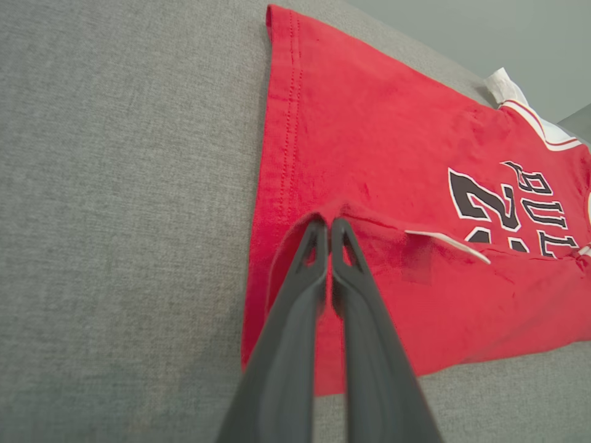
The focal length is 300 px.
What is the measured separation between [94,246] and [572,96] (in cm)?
101.8

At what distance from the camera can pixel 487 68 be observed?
2.089 ft

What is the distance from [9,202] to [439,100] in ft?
0.94

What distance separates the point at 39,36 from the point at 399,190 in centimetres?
20.5

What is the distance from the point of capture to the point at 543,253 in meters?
0.23

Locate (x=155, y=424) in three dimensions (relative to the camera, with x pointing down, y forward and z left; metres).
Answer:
(0.071, 0.108, 0.049)

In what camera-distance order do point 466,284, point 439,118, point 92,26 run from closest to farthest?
1. point 92,26
2. point 466,284
3. point 439,118

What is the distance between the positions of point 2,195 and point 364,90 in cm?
20.1

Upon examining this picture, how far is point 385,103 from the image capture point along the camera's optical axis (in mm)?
215

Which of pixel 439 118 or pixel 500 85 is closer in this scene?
pixel 439 118

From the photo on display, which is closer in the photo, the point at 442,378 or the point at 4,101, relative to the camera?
the point at 4,101

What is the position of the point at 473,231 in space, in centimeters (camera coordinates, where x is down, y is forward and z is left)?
(0.7, 20.3, -12.6)

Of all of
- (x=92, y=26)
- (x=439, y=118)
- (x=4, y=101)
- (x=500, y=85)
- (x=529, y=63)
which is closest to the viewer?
(x=4, y=101)

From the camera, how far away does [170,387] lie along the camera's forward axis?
4.44 inches

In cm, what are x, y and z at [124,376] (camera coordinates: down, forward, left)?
(5.4, 10.9, 6.0)

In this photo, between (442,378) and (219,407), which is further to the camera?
(442,378)

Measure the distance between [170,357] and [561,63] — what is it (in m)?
0.92

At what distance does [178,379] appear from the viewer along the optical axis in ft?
0.38

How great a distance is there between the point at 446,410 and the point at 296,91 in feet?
0.64

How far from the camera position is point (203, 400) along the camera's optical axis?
4.54 inches

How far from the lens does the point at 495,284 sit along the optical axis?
19.2cm

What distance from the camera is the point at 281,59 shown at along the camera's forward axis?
17.8 centimetres

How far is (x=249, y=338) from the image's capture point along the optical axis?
0.12 m
